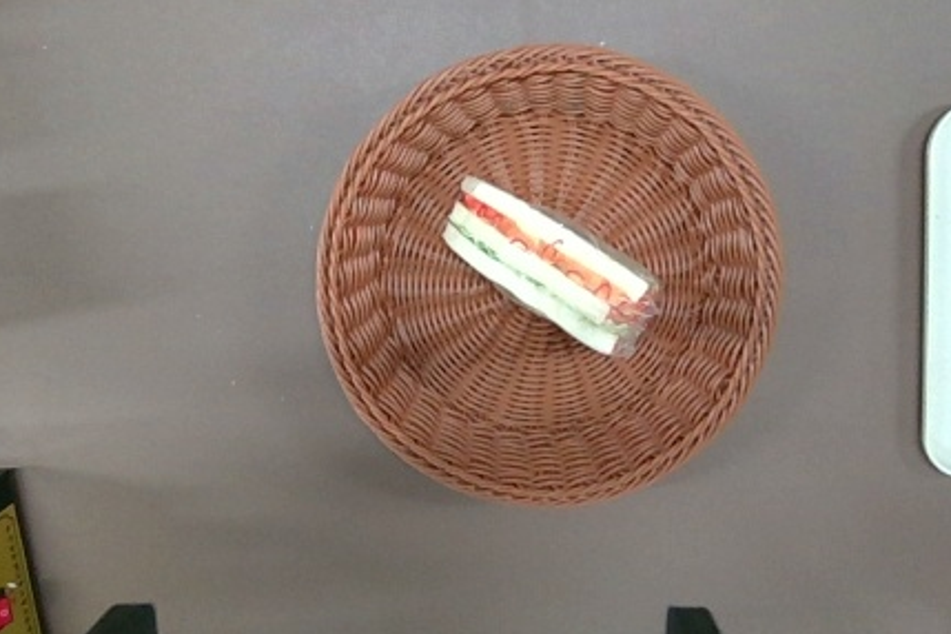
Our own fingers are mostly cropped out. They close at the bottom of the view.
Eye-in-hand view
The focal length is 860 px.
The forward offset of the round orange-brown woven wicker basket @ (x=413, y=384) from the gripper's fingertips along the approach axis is 43.2 centimetres.
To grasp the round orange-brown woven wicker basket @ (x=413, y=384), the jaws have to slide left.
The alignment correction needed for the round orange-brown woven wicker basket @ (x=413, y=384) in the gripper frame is 3.3 centimetres left and 4.8 centimetres down.
